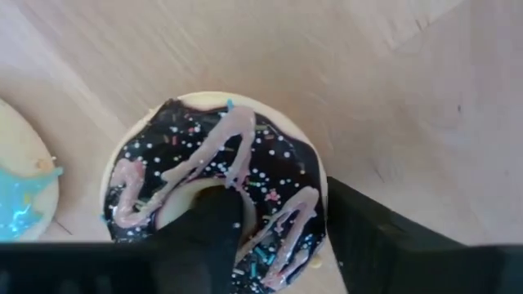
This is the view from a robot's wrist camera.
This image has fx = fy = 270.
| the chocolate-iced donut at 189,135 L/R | left |
